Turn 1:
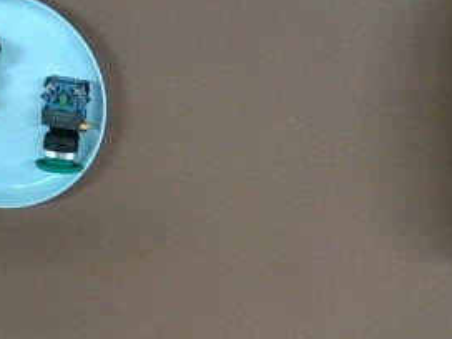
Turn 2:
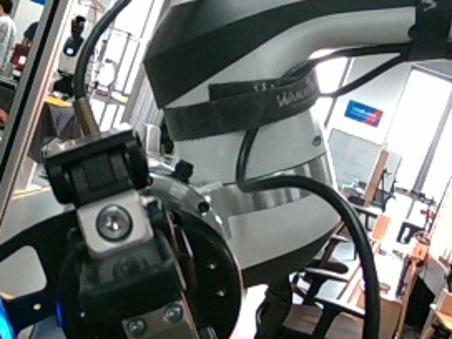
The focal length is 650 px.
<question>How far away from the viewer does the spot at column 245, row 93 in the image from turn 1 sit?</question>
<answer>About 549mm.</answer>
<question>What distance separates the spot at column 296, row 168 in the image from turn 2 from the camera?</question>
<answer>380mm.</answer>
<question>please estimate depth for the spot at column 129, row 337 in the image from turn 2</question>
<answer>Estimated at 202mm.</answer>
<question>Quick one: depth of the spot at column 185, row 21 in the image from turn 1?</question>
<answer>It's roughly 533mm from the lens.</answer>
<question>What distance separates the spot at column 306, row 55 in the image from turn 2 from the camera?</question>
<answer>Maybe 379mm.</answer>
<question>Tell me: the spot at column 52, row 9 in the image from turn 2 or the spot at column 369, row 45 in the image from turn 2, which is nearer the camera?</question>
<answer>Closer: the spot at column 369, row 45 in the image from turn 2</answer>
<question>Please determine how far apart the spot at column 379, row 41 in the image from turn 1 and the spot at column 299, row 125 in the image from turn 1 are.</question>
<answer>Close to 96mm.</answer>
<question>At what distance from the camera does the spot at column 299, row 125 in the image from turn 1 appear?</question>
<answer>Maybe 557mm.</answer>
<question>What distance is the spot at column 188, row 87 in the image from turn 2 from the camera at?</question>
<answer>That's 377mm.</answer>
